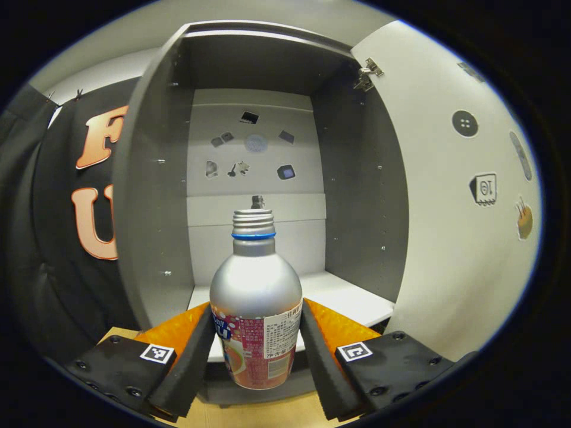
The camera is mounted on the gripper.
the cabinet seen at (155, 196) depth (from camera) (mm)	198
the bottle seen at (257, 298)–the cabinet seen at (155, 196) distance (mm)	196
further back: the bottle seen at (257, 298) or the spot at pixel (382, 319)	spot at pixel (382, 319)
how much farther the spot at pixel (230, 203) is than the spot at pixel (380, 188) (mm)	116
viewer distance to the spot at pixel (244, 225) (mm)	105
the spot at pixel (322, 150) compared to the spot at pixel (152, 164), nearer	spot at pixel (152, 164)
range to the spot at pixel (244, 283) (mm)	96
